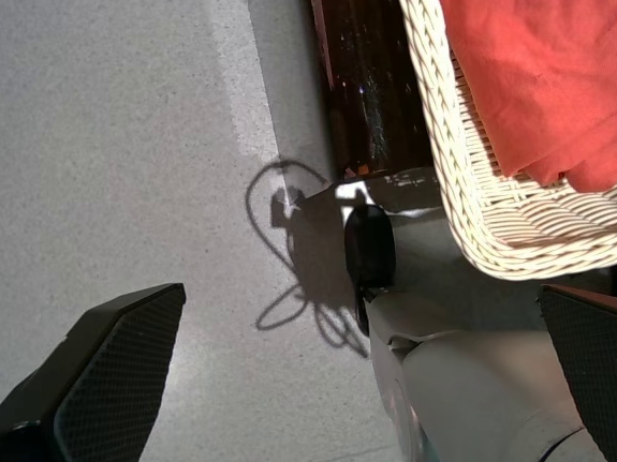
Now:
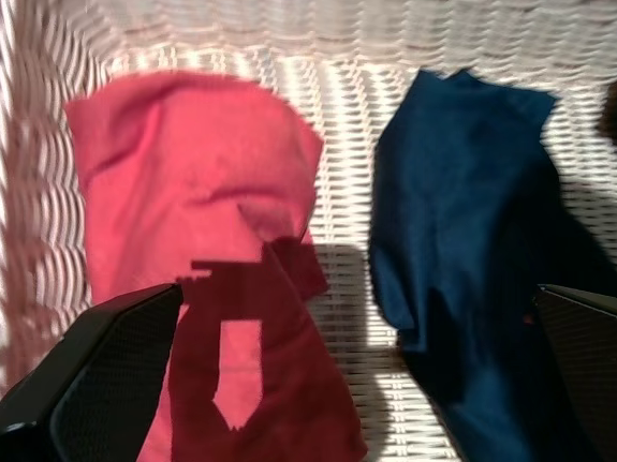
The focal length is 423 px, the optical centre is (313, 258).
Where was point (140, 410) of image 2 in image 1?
on the gripper
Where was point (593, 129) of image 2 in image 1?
out of view
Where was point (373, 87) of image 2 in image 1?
out of view
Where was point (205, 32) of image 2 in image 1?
out of view
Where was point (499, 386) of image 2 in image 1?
out of view
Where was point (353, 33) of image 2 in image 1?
out of view
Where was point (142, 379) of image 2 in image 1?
on the gripper
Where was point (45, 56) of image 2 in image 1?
out of view
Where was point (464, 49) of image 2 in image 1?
out of view
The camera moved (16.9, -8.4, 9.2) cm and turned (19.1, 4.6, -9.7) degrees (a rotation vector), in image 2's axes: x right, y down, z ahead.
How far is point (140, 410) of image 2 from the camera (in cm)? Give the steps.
In image 1: it moves with the camera, so can't triangulate
Depth by eye ≈ 8.8 cm
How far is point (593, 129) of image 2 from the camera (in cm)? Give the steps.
In image 1: out of view, so can't triangulate
Depth by eye ≈ 26.2 cm
